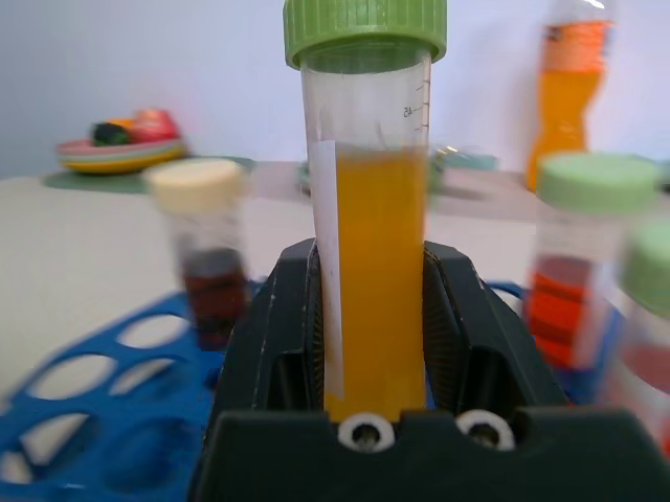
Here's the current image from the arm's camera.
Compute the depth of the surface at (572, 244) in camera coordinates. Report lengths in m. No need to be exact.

Roughly 0.15m.

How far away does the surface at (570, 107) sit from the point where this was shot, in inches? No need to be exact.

Roughly 18in.

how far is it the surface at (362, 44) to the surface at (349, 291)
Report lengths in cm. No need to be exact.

Roughly 5cm.

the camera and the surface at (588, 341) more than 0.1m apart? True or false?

True.

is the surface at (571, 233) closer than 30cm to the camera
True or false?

True.

